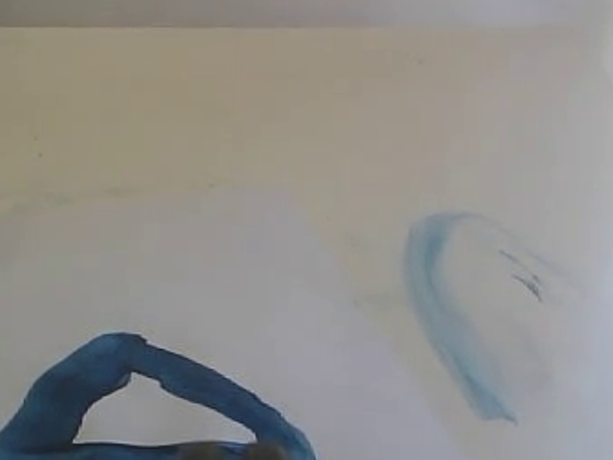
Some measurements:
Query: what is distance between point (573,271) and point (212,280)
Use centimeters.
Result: 17.6
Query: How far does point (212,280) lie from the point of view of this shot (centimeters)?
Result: 43.2
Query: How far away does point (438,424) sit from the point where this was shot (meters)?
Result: 0.360
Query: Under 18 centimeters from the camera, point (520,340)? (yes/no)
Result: no
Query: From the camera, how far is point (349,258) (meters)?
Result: 0.454
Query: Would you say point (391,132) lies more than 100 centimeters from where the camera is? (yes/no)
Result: no
